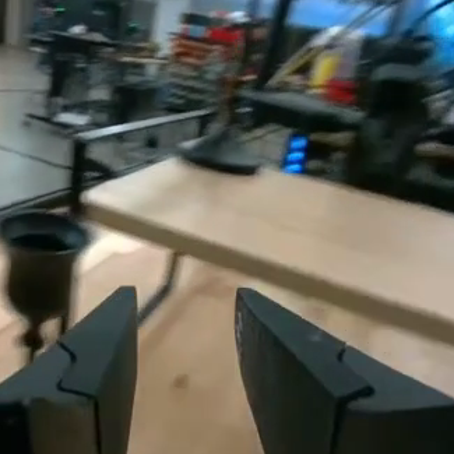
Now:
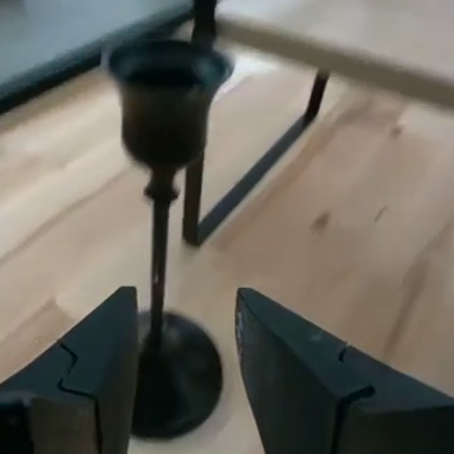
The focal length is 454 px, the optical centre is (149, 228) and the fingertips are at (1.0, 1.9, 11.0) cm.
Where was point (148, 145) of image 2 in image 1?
[25, 297]
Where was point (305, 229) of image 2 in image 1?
[168, 389]
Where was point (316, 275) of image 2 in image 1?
[181, 432]
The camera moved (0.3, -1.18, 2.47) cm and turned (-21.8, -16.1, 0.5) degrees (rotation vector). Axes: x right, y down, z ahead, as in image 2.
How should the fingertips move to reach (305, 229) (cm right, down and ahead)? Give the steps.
Match in image 1: (168, 389)
Lens distortion: small
Corrected for the turn = (168, 389) rotated by (21.8, 16.1, -0.5) degrees = (298, 212)
Disparity in y = 212 − 229 = -17 px
Pixels from centre = 212 − 228 = -16 px
Depth = (focal length × move down − pixels from centre × move ahead) / disparity = (454 × (-1.18) − (-16) × 2.47) / (-17) = (-535.72 − (-39.52)) / (-17) = -496.2 / (-17) = 29.2 cm
Right of the camera = (x − centre x) × depth / focal length = (305 − 149) × 29.2 / 454 = 10.0 cm
Down from the camera = (y − centre y) × depth / focal length = (229 − 228) × 29.2 / 454 = 0.1 cm
Offset = (right, down, depth) − fingertips = (10.0, 0.1, 29.2) − (1.0, 1.9, 11.0) = (9.0, -1.8, 18.2) cm
Would the fingertips close on that exact spot? no
